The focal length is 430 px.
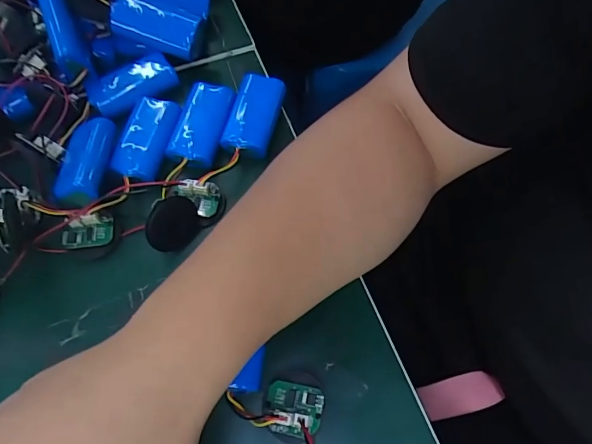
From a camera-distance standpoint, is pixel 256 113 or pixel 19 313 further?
pixel 256 113

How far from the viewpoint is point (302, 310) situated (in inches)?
9.29

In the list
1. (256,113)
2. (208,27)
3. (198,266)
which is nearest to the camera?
(198,266)

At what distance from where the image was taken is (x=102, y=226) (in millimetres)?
294

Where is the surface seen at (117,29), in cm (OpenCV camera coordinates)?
(-14.2, -15.2, 34.3)

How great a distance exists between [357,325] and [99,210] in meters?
0.19

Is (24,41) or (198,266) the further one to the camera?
(24,41)

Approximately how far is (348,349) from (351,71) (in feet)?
2.03

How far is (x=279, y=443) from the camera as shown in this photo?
0.801 feet

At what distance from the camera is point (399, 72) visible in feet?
0.90

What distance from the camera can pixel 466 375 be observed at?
365mm

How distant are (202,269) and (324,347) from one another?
0.10 meters

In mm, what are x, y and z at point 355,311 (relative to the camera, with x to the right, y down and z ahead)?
(39, 58, 275)

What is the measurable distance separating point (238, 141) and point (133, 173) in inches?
3.04

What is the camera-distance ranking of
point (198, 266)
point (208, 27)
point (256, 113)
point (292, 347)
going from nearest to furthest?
point (198, 266) < point (292, 347) < point (256, 113) < point (208, 27)

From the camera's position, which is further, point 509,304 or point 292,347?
point 509,304

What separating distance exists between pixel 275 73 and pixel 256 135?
1.868 ft

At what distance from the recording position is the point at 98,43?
354 millimetres

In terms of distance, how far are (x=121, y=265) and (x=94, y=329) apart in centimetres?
4.6

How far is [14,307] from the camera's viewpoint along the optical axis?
0.931 ft

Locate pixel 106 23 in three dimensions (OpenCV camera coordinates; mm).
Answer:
(-150, -157, 343)

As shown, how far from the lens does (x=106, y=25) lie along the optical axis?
1.129 ft

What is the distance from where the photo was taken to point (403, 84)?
0.27 m
